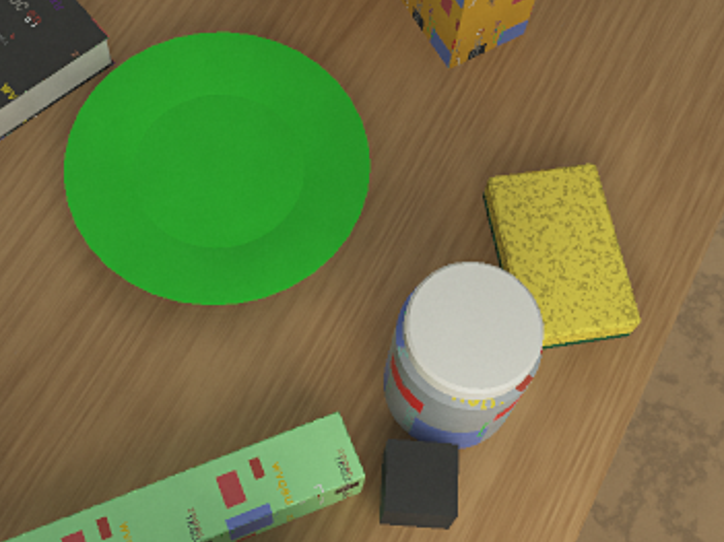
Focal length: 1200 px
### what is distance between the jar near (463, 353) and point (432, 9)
26.8 cm

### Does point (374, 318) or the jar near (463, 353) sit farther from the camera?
point (374, 318)

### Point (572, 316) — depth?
71.0 cm

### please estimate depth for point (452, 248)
74.8 cm

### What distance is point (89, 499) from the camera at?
67.9 cm

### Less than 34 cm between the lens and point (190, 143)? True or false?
false

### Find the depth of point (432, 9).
77.2 cm

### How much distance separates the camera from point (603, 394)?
72.0 cm

